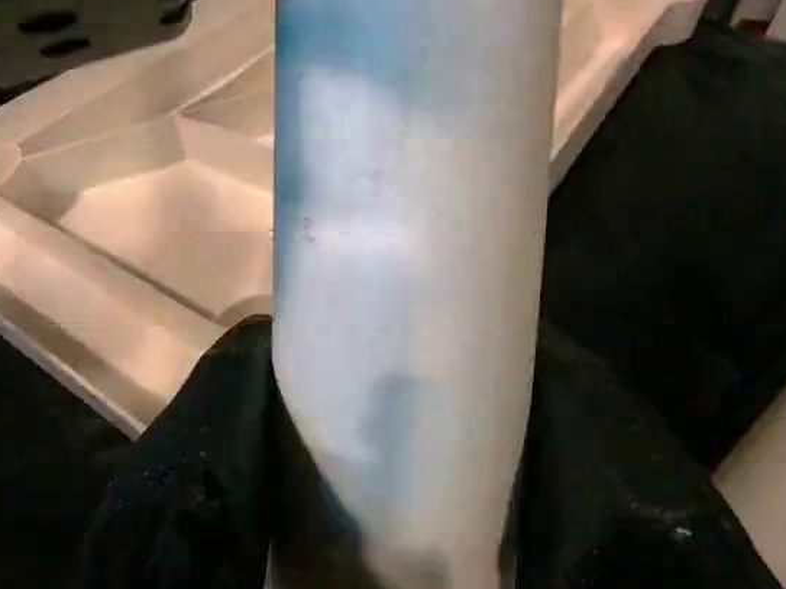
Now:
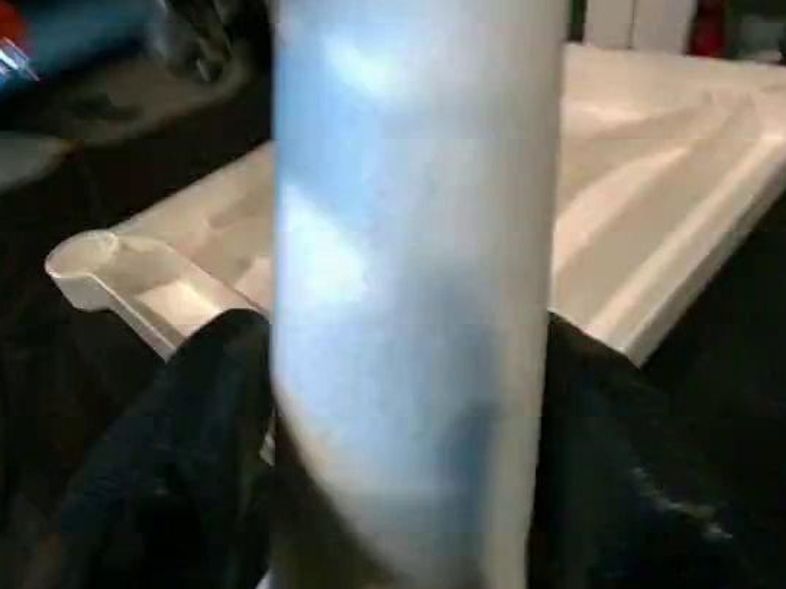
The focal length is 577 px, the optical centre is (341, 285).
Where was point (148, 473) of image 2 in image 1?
on the gripper
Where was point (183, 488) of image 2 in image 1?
on the gripper
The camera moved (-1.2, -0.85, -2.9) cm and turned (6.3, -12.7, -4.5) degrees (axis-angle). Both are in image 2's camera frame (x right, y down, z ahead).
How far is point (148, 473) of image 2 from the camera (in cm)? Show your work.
Match in image 1: it moves with the camera, so can't triangulate
Depth by eye: about 6.1 cm
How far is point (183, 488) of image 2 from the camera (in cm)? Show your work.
Match in image 1: it moves with the camera, so can't triangulate
Depth by eye: about 6.2 cm
